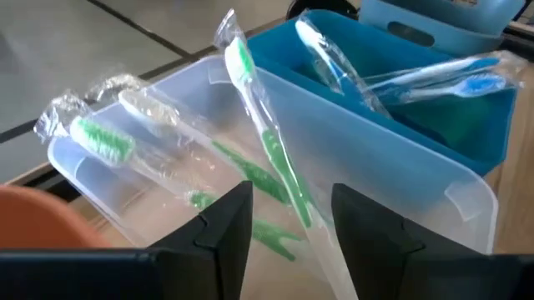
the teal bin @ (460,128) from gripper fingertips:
0.214 metres.
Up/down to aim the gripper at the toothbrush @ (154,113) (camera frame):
Up.
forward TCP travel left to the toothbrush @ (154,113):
0.042 metres.
